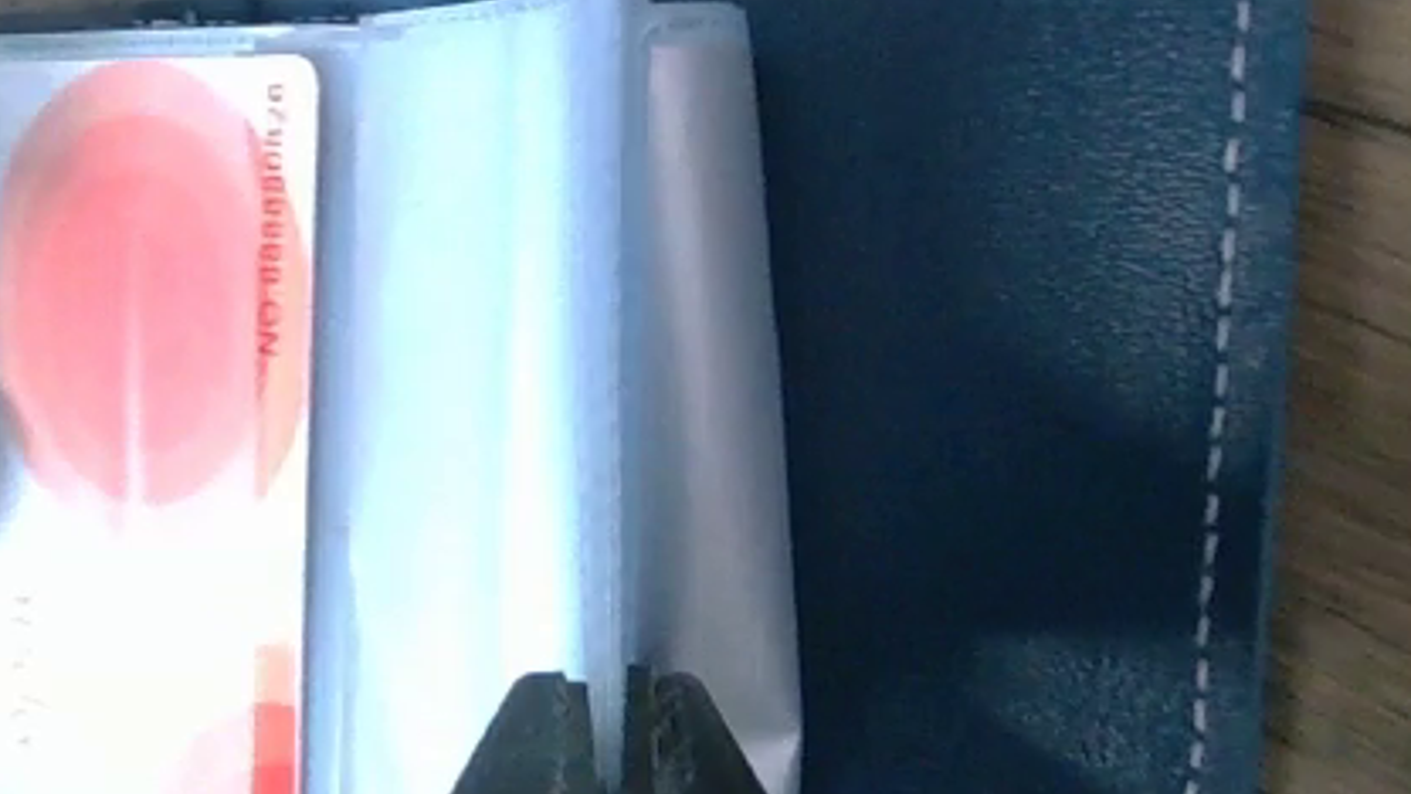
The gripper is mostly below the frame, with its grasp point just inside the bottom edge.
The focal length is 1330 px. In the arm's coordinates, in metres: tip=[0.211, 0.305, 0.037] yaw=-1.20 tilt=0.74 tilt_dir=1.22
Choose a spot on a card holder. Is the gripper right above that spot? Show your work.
Card holder: pixel (1026, 134)
Spot straight below the gripper: (608, 756)
Gap right in the image ~ 0.025 m
Gap up in the image ~ 0.045 m
Image right, in the arm's axes = (cos(yaw), sin(yaw)) = (cos(-1.20), sin(-1.20)) = (0.362, -0.932)
Image up, in the arm's axes = (-sin(yaw), cos(yaw)) = (0.932, 0.362)
Move = gap right * image right + gap up * image up = 0.025 * (0.362, -0.932) + 0.045 * (0.932, 0.362) = (0.051, -0.007) m
Target = tip + move = (0.211, 0.305) + (0.051, -0.007) = (0.262, 0.298) m
Length of the move = sqrt(0.051**2 + (-0.007)**2) = 0.051 m
Lined up (within 0.02 m)? 0.051 >= 0.02, so no
